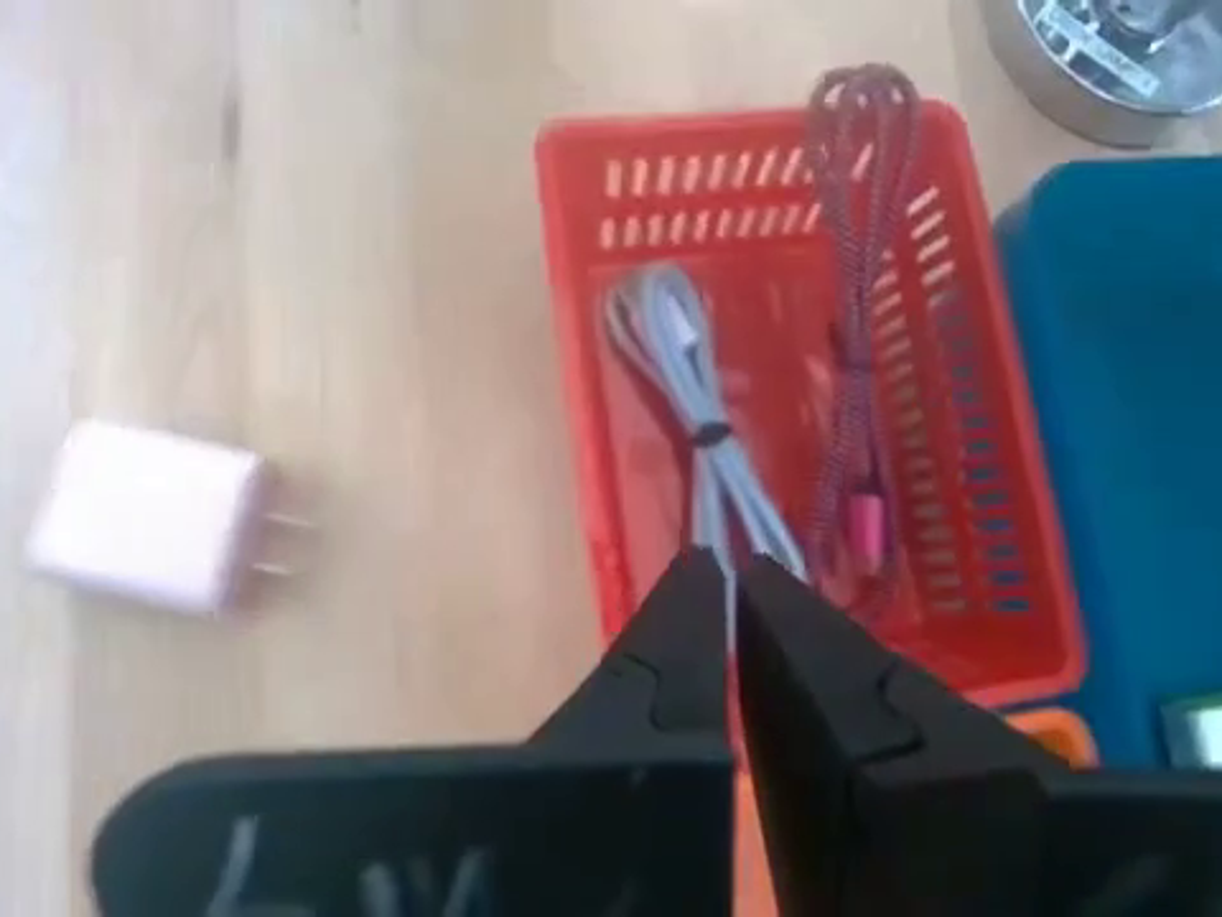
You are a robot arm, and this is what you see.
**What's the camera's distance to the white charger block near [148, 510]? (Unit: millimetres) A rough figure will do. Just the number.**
199

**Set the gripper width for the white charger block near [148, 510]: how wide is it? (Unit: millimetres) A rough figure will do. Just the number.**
47

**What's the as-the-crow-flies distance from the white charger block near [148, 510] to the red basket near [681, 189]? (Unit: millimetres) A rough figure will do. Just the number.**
157

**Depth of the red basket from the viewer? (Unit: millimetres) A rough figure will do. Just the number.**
224

